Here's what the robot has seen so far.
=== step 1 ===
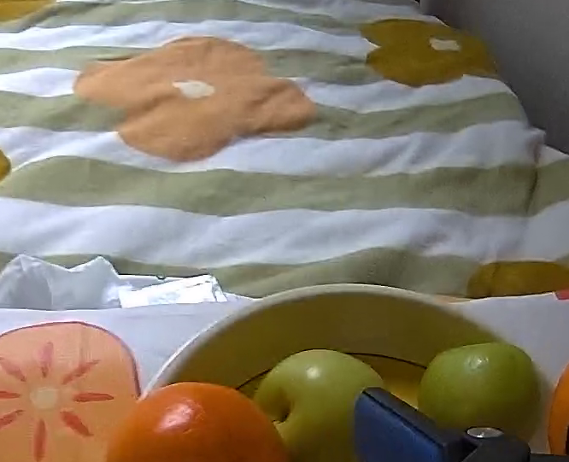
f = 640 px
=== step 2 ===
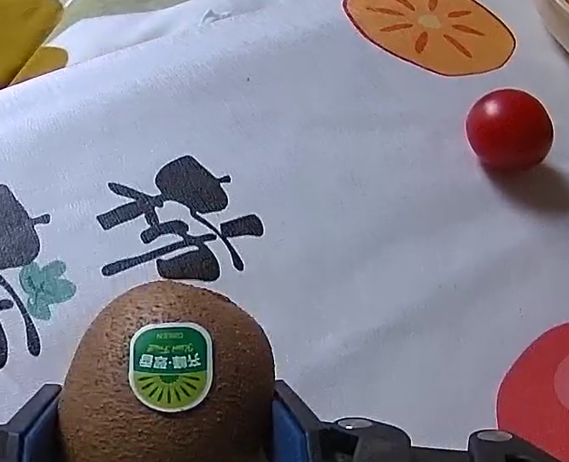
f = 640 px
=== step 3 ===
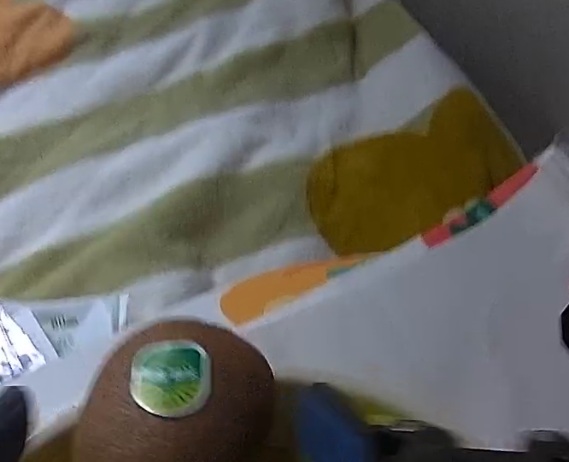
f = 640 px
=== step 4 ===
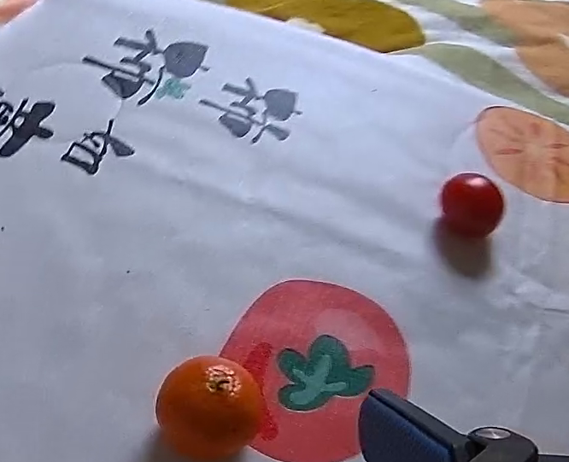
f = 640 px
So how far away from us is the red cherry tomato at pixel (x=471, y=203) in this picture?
302 millimeters.
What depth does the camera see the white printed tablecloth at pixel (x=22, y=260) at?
264 millimeters.
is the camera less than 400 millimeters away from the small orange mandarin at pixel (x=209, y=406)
Yes.
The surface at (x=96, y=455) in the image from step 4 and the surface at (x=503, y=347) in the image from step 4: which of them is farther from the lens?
The surface at (x=503, y=347) in the image from step 4.
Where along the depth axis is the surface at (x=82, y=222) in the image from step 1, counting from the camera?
582 millimeters.
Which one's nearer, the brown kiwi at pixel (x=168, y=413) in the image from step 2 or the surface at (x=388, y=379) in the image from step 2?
The brown kiwi at pixel (x=168, y=413) in the image from step 2.
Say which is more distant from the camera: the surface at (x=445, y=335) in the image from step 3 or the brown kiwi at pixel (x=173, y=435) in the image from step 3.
The surface at (x=445, y=335) in the image from step 3.
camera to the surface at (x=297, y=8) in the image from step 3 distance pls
644 millimeters.
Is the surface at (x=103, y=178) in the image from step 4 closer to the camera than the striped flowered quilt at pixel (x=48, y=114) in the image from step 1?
Yes.
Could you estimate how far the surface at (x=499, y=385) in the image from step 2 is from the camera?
181 millimeters.
